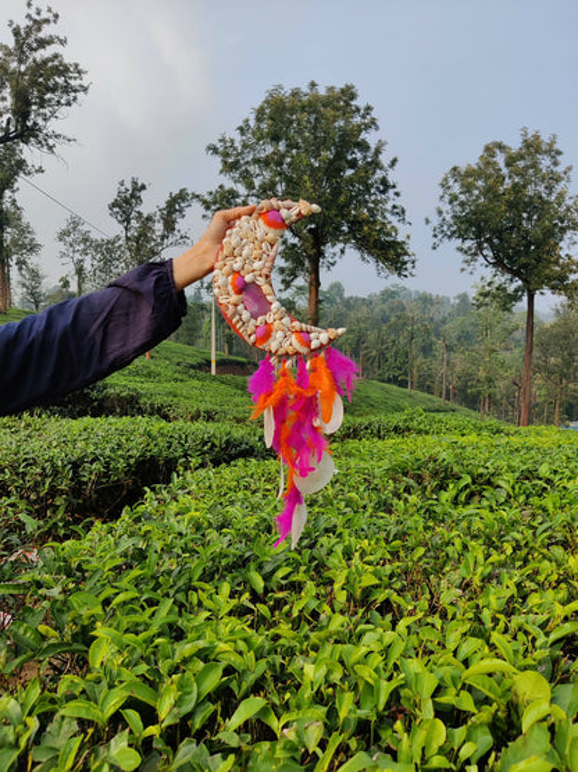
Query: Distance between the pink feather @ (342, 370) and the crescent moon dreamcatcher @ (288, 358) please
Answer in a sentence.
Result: That's roughly 9.9 cm.
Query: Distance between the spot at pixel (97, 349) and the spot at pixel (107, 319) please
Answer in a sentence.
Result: That's roughly 5.1 cm.
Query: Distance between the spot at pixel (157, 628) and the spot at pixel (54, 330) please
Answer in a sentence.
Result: That's roughly 51.5 cm.
